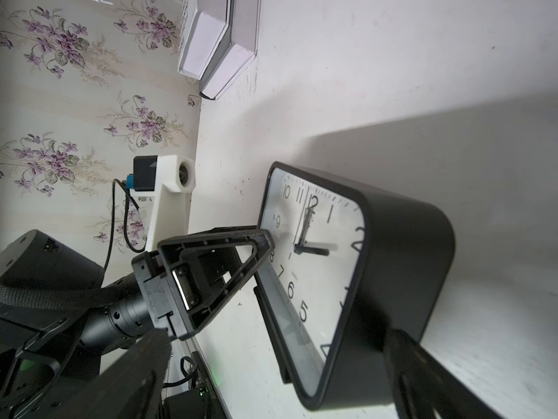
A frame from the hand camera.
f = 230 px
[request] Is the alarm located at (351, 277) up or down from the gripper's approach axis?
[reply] Move the gripper up.
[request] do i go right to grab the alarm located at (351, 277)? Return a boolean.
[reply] True
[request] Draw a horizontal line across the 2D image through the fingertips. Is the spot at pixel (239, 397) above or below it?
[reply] The spot at pixel (239, 397) appears below the fingertips in the 2D image.
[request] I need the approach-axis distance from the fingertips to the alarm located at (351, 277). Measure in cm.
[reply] Estimated 0.9 cm.
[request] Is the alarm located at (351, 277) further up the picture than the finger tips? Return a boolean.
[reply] True.
